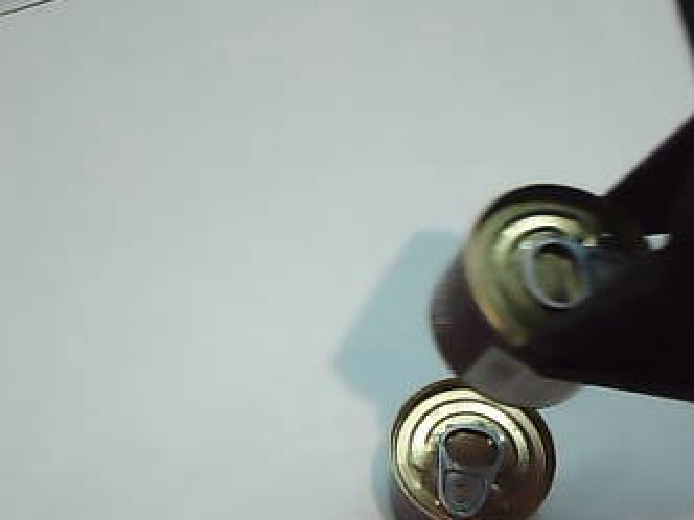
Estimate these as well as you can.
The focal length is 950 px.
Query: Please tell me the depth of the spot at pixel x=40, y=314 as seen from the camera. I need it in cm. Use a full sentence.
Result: The camera sees the spot at pixel x=40, y=314 at a depth of 39.3 cm.
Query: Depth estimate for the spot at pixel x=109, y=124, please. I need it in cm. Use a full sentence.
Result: The estimated depth of the spot at pixel x=109, y=124 from the camera is 45.6 cm.
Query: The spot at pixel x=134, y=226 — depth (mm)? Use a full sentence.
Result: The estimated depth of the spot at pixel x=134, y=226 from the camera is 419 mm.
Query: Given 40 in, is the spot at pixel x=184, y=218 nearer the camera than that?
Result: yep
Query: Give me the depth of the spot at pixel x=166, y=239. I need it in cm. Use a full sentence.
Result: In camera coordinates, the spot at pixel x=166, y=239 has a depth of 41.5 cm.
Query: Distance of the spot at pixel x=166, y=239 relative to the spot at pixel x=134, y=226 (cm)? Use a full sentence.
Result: The real-world distance between the spot at pixel x=134, y=226 and the spot at pixel x=166, y=239 is approximately 1.7 cm.
